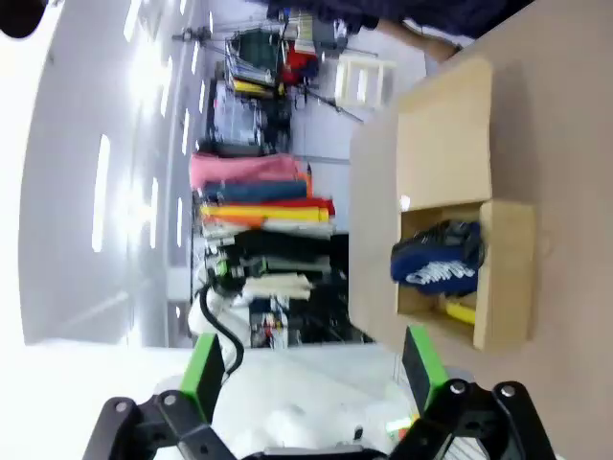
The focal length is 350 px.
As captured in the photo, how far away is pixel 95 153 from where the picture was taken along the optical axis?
2800 millimetres

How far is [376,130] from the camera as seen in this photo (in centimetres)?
88.5

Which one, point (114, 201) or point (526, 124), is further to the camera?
point (114, 201)

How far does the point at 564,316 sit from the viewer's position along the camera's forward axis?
32.7cm

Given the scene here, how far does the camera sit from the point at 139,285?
171.38 inches

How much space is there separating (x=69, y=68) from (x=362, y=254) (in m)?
2.656

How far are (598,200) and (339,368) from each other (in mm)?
1939

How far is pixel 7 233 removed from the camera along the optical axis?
5.143ft

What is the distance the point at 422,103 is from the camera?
0.523 m

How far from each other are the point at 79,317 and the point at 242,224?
183.4 cm

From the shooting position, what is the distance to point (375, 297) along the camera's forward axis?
0.891 metres

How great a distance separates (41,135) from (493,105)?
2.572 m

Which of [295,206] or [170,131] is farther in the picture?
[170,131]

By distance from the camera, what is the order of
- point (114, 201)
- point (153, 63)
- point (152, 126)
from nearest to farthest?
point (114, 201), point (153, 63), point (152, 126)

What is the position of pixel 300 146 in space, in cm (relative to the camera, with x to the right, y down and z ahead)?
(-12.1, -164.3, 614.7)

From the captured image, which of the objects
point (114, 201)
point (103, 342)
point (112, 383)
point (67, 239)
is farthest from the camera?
point (114, 201)

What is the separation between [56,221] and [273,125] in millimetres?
5454

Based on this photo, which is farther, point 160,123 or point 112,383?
point 160,123

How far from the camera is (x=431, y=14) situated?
49.9cm

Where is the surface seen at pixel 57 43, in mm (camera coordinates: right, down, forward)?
(-1817, -1411, 1773)

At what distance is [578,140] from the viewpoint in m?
0.304

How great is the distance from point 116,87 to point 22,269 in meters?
2.311

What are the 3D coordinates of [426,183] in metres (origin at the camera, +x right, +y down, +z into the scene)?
(0.184, -0.082, 0.510)
